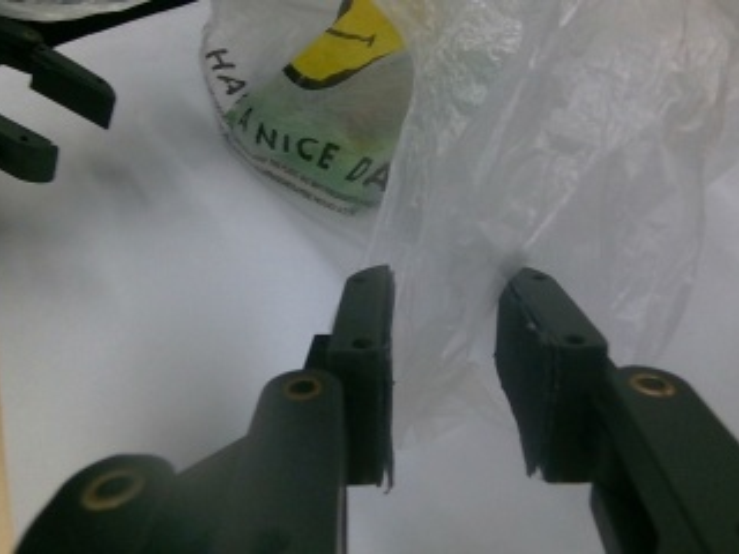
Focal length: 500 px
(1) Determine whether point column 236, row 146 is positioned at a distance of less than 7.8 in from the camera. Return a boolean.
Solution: false
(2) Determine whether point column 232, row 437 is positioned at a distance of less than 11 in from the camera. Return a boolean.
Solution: true
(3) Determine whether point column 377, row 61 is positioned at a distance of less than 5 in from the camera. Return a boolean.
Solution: false
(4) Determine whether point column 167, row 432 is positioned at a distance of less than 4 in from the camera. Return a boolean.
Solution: false
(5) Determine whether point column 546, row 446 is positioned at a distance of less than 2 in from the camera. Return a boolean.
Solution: false
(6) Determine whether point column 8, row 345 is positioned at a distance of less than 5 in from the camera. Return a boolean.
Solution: false
